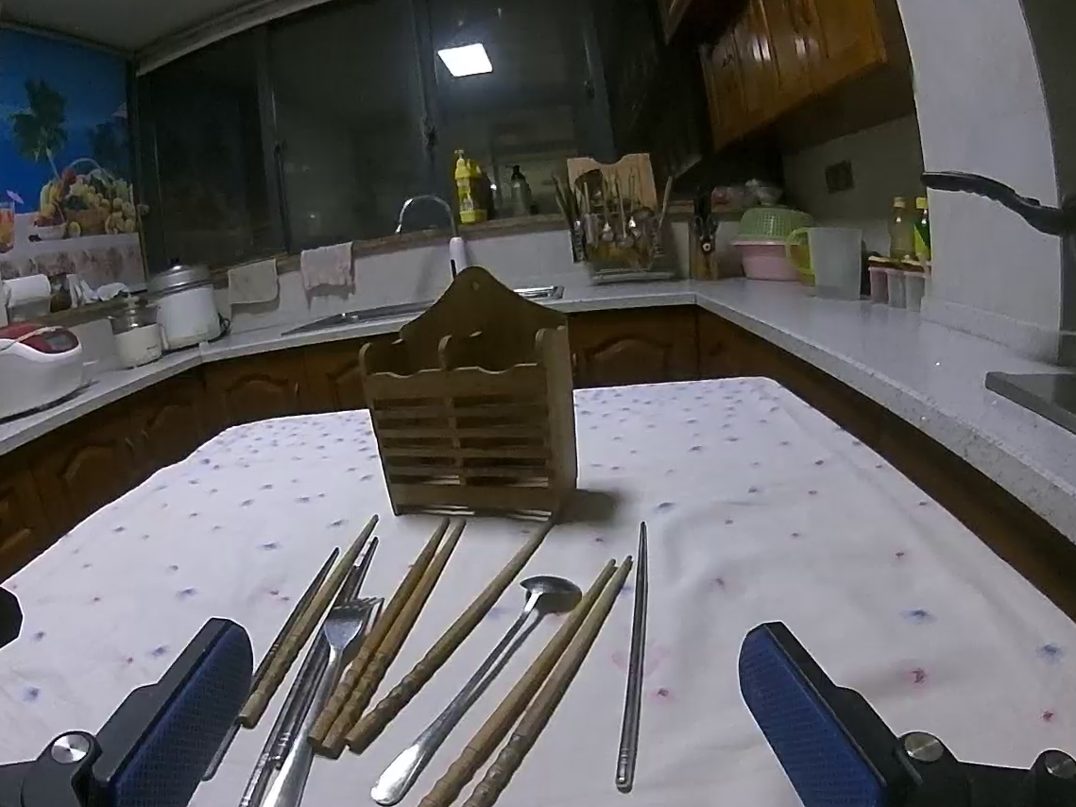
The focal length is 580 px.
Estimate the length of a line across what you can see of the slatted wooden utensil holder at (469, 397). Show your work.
Actual size ≈ 18.5 cm
Edges: (459, 275), (476, 513)
Apparent size = sqrt((476 - 459)^2 + (513 - 275)^2) = 239 px
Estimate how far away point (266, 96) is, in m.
1.928
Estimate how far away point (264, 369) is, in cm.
155.1
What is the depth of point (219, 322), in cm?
192.6
